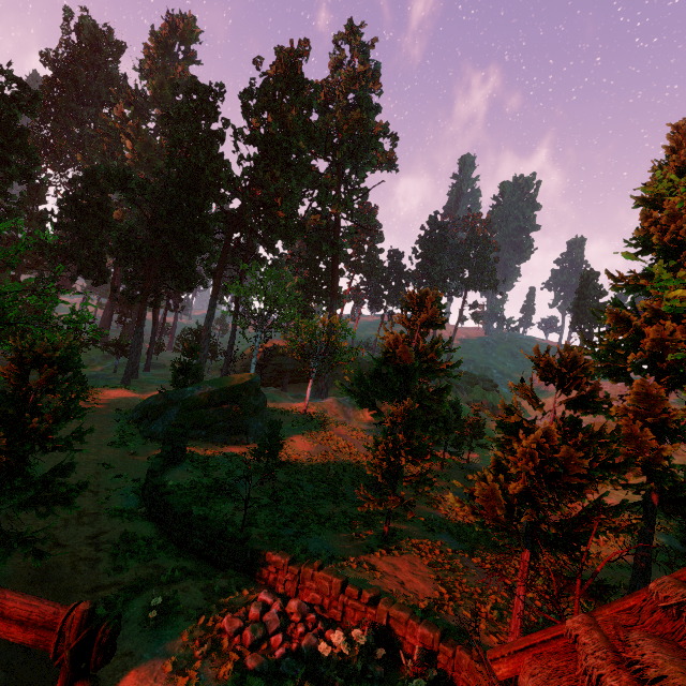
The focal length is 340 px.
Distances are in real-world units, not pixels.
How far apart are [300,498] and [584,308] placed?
76323 mm

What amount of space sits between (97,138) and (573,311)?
103 m

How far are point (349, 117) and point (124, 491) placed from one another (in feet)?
137

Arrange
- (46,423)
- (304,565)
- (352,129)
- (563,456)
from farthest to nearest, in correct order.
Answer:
(352,129) → (304,565) → (563,456) → (46,423)

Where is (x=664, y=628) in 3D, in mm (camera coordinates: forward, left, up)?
(3807, -3563, -3170)

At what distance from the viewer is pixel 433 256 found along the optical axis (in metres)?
68.1

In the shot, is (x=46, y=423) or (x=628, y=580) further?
(x=628, y=580)

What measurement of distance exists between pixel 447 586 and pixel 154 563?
32.5 feet

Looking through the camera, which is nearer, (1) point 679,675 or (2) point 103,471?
(1) point 679,675

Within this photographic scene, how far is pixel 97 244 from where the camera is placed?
38281 mm

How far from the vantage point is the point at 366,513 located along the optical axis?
57.7 ft

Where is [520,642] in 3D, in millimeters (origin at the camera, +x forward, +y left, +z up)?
(4570, -2364, -3992)

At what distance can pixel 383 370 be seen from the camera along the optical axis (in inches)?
2318

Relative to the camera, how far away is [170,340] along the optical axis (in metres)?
74.5

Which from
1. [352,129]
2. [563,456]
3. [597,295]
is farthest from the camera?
[597,295]

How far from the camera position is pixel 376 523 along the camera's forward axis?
1656 cm

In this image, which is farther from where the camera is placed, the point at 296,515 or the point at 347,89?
the point at 347,89

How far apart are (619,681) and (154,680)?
809cm

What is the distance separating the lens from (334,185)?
1639 inches

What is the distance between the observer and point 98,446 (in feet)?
65.1

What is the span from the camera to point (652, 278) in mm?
18859

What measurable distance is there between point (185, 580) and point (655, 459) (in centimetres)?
1811

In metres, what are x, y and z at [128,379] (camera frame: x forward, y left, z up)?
(35.94, 22.52, -3.87)
